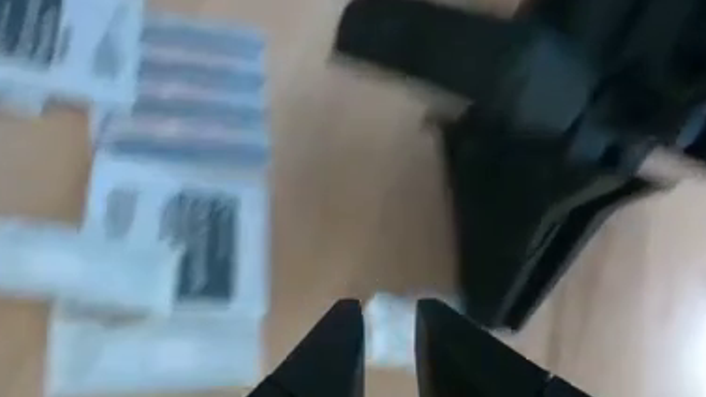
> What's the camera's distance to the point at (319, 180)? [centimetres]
22.2 cm.
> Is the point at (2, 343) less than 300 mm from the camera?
Yes.
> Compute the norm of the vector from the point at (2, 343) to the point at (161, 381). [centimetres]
4.3 cm.
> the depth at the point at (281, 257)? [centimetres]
20.3 cm.
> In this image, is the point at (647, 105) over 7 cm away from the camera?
Yes.
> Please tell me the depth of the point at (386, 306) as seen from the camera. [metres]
0.211 m.
